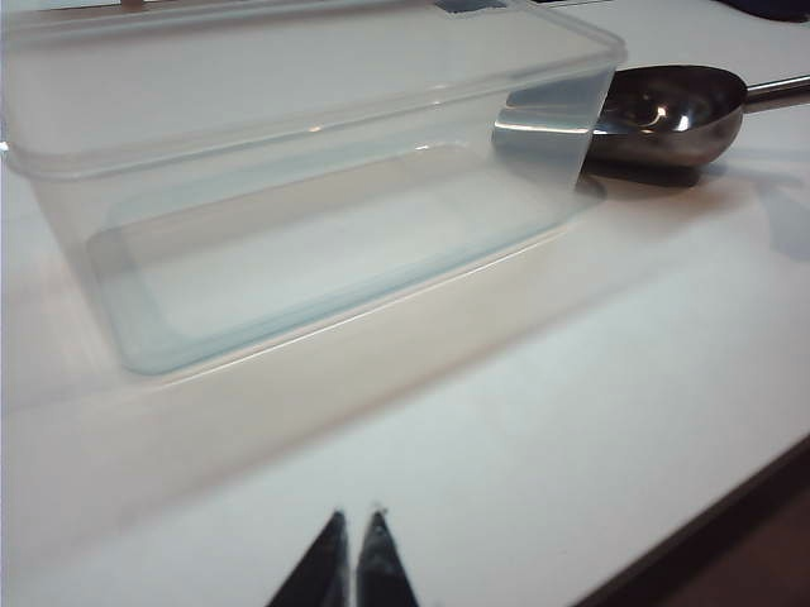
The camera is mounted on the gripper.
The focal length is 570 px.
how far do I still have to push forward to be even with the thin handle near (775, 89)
35 cm
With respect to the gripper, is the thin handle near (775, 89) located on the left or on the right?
Right
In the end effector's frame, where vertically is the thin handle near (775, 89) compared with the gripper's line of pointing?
Up 2 cm
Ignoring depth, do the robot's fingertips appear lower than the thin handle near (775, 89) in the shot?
Yes
